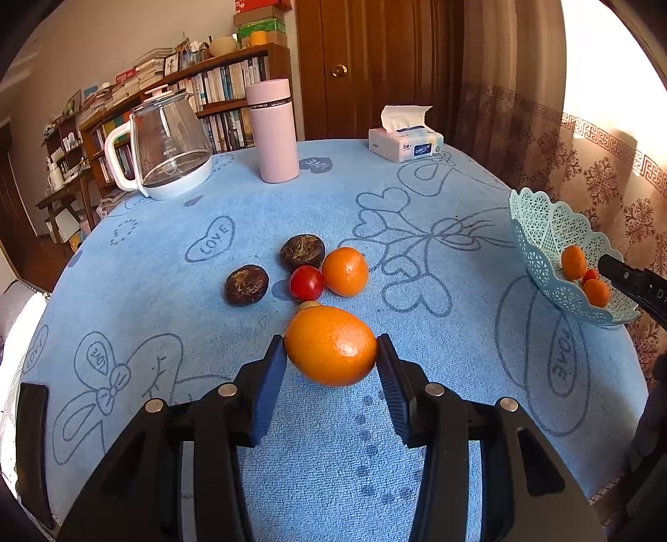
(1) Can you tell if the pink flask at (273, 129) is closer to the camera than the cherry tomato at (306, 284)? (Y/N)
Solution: N.
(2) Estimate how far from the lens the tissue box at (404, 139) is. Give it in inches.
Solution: Roughly 15.3 in from the viewpoint.
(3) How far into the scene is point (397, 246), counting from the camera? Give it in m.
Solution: The depth is 0.255 m.
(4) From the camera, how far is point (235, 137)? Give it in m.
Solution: Somewhere near 1.108 m.
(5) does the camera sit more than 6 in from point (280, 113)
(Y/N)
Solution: Y.
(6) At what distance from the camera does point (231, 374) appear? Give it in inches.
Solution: Its depth is about 6.5 in.
